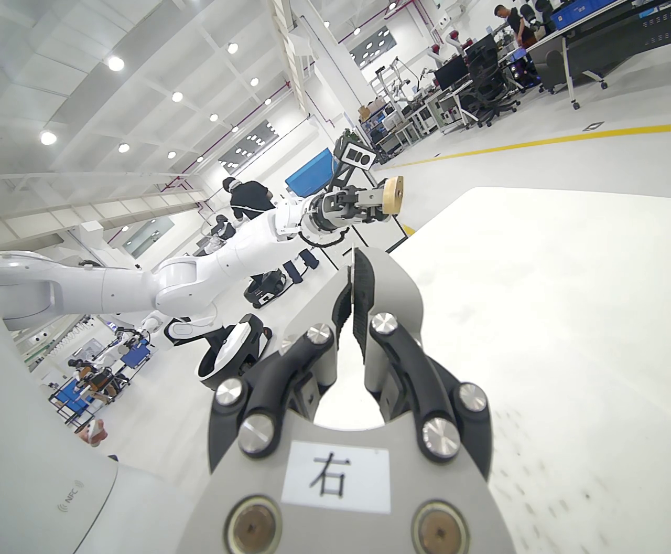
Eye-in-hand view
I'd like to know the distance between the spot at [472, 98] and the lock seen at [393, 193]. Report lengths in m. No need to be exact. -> 5.1
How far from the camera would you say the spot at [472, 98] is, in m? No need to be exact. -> 4.1
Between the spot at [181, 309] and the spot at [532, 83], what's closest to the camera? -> spot at [181, 309]
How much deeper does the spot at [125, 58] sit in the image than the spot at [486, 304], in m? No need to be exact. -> 2.7
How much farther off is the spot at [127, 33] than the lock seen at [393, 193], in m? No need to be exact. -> 2.4
